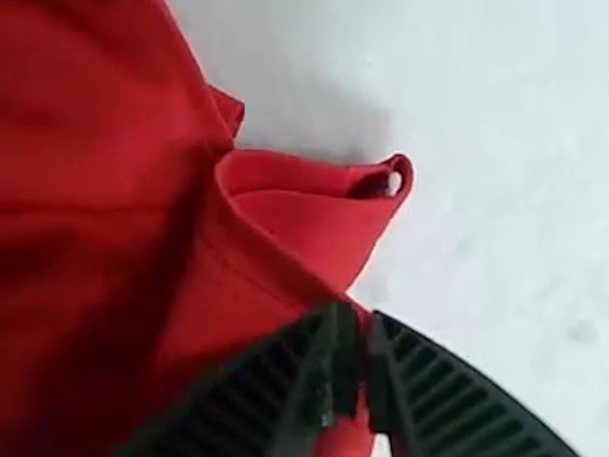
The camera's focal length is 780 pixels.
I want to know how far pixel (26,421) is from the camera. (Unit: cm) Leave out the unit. 17.0
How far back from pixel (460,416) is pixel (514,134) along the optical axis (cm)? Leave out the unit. 7.2
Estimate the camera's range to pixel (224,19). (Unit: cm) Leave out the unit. 17.4
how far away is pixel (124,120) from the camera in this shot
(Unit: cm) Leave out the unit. 16.5
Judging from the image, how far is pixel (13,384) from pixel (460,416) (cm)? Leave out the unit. 10.3
